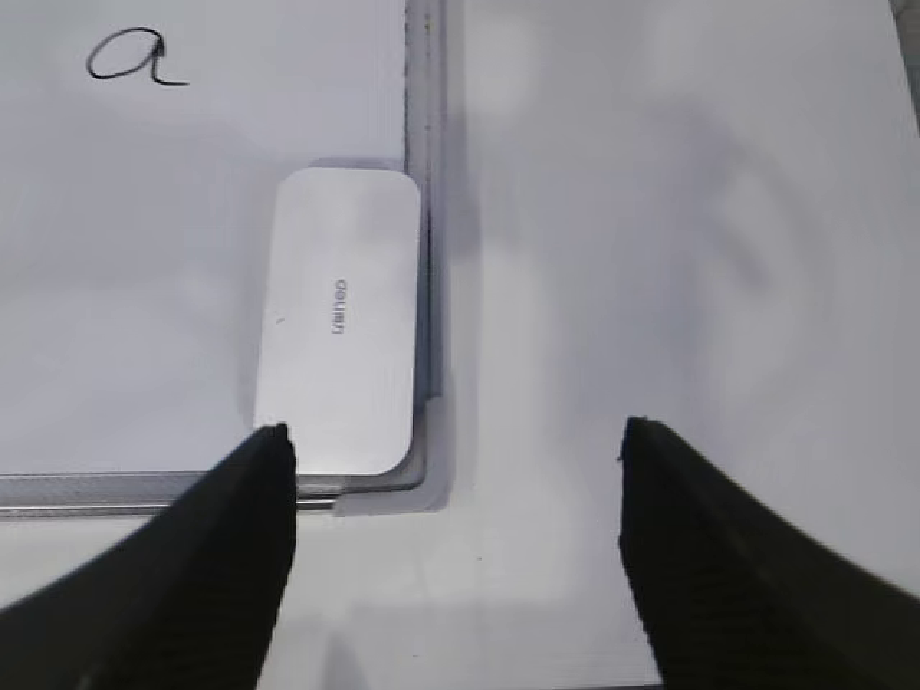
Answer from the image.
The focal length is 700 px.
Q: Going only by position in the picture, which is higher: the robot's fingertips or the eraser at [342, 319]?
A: The eraser at [342, 319].
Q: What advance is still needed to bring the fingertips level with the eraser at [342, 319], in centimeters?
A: 16.7 centimeters.
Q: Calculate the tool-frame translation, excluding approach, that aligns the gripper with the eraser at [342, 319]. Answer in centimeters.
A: 4.4 centimeters left and 4.8 centimeters down.
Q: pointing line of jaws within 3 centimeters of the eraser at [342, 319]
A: No.
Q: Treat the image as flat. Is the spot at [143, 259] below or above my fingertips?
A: Above.
